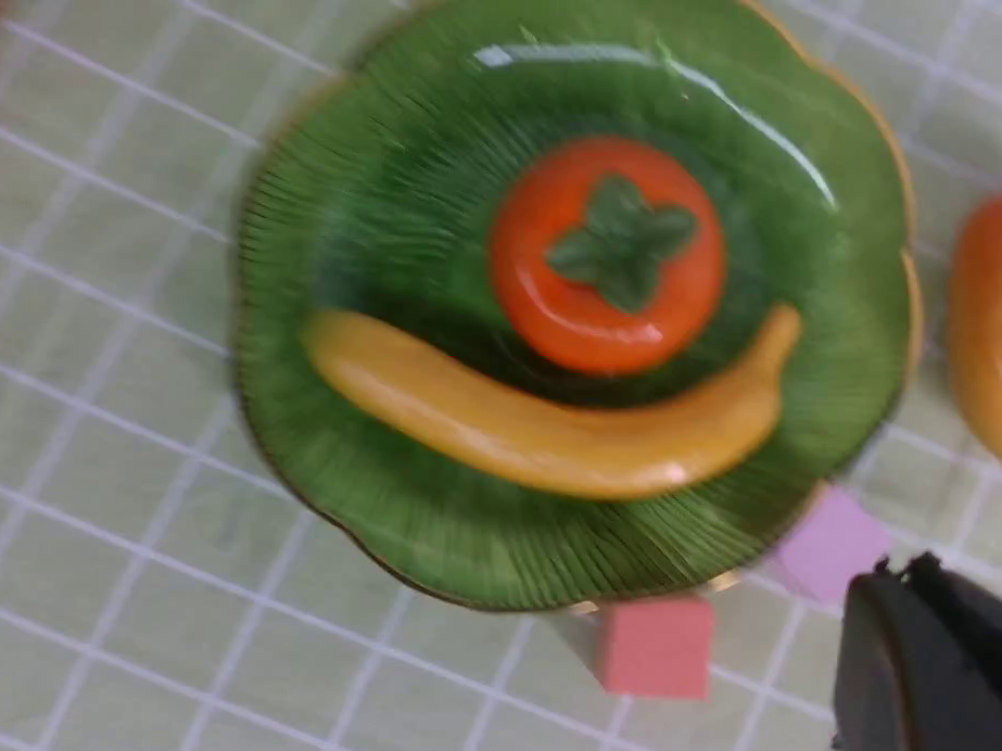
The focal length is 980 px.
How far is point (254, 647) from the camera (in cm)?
37.7
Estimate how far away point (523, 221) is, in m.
0.348
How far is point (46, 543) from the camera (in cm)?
37.3
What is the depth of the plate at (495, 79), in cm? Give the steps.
Physical size ≈ 25.4 cm
Edges: (239, 304), (917, 304)
Size in pixels = 917 - 239 = 678 px
Distance from the camera = focal length · physical size / size in pixels = 980 · 25.4 / 678 = 36.7 cm
